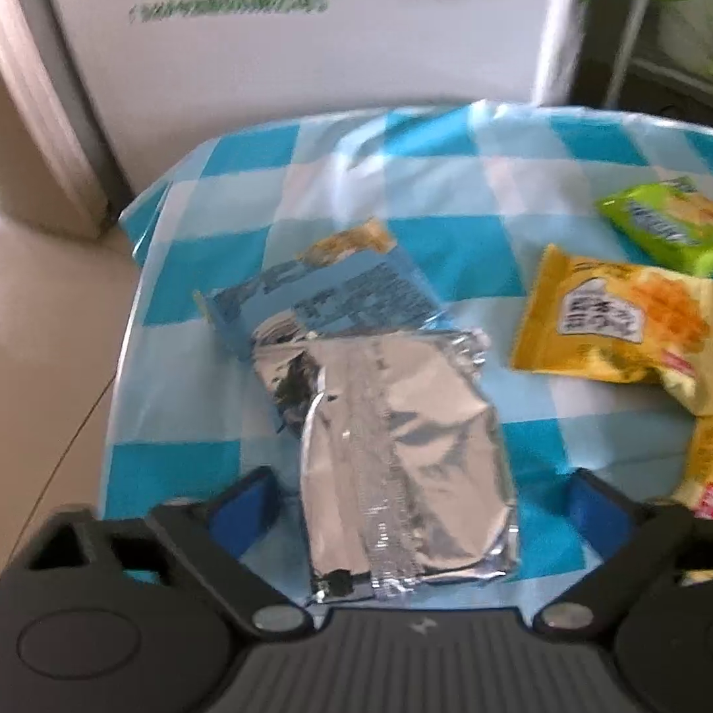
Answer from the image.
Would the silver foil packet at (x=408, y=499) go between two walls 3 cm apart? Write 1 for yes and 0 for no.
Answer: 0
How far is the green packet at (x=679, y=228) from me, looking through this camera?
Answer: 21.1 cm.
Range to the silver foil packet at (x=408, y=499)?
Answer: 12.1 cm.
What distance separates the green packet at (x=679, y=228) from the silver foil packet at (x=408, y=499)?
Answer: 18.5 cm.
